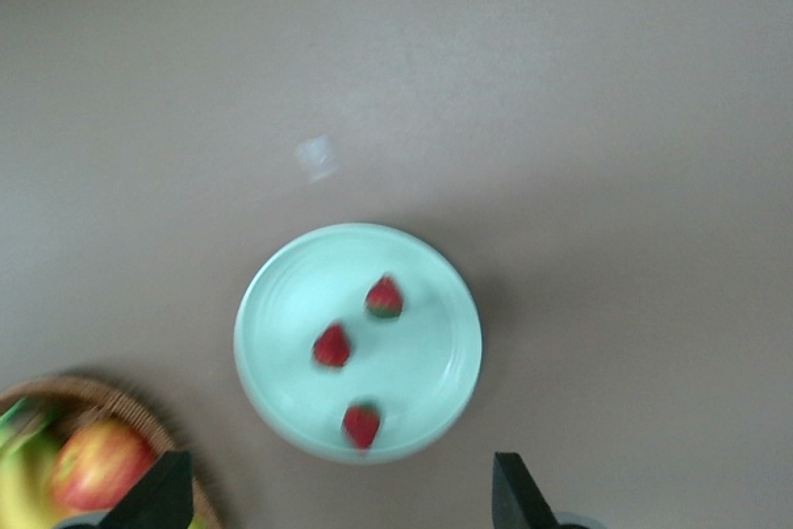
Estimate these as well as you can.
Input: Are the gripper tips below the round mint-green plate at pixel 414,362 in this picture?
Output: yes
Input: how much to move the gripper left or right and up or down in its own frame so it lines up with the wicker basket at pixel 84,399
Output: 0.244m left, then 0.074m down
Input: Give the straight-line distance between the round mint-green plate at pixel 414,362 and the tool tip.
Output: 0.266m
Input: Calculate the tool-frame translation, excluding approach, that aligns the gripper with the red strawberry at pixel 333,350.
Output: 0.024m left, then 0.023m down
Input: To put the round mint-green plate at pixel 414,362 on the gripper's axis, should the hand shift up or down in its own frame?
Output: down
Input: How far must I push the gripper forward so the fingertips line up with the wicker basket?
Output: 0.270m
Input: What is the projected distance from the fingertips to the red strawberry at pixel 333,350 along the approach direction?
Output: 0.240m
